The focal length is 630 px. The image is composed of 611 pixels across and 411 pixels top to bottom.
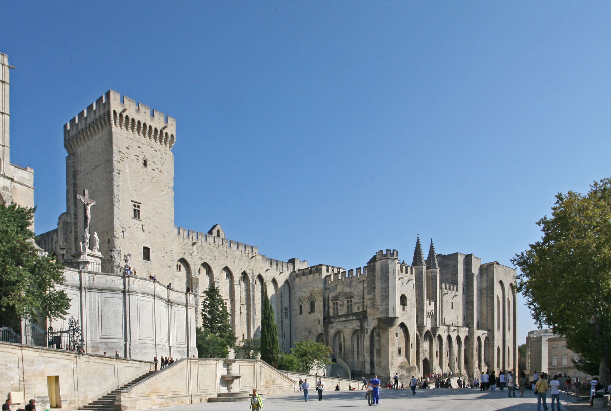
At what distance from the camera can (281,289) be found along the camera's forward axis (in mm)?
58337

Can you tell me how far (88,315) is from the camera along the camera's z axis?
2666 cm

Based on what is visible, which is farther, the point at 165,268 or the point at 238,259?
the point at 238,259

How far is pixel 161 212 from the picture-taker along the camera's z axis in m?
42.4

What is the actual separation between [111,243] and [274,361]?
13820mm

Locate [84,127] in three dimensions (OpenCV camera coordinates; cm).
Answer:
(-1495, -530, 4204)

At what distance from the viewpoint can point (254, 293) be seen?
176 ft

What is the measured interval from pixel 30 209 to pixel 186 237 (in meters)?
21.6

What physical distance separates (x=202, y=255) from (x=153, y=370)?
899 inches

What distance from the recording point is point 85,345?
1038 inches

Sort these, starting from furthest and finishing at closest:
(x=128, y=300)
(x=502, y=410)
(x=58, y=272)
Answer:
(x=128, y=300) → (x=58, y=272) → (x=502, y=410)

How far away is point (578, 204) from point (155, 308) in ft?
67.4

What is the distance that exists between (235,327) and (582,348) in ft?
91.3

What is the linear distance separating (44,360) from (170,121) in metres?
26.1

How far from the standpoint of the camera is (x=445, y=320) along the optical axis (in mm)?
60416

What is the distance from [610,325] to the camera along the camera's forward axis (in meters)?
27.8

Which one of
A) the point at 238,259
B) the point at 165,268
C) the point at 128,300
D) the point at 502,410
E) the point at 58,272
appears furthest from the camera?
the point at 238,259

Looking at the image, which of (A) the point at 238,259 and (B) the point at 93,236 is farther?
(A) the point at 238,259

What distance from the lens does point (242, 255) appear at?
174ft

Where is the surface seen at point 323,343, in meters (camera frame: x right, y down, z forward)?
(1.63, 12.30, 56.12)

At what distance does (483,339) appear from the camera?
64.8 metres

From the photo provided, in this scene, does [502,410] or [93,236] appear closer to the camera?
[502,410]

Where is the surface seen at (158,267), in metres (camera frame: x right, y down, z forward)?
(-9.70, 4.08, 41.22)
